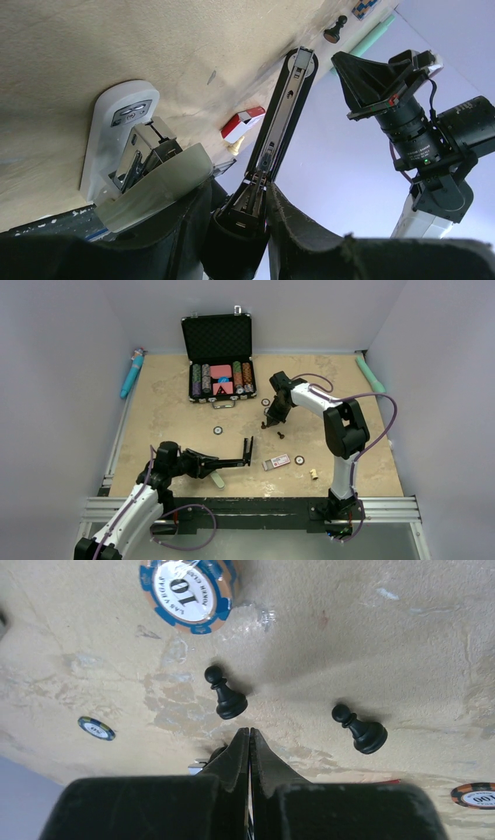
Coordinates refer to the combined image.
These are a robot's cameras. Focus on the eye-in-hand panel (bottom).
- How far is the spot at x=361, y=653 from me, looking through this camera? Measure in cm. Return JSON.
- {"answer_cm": 12.4}
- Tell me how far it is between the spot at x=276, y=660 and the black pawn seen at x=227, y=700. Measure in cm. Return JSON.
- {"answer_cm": 4.0}
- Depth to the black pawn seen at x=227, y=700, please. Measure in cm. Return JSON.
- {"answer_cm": 15.7}
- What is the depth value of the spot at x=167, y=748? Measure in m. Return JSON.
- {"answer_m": 0.266}
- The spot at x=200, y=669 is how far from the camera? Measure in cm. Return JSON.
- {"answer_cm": 16.1}
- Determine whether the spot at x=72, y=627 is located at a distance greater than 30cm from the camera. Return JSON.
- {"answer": false}
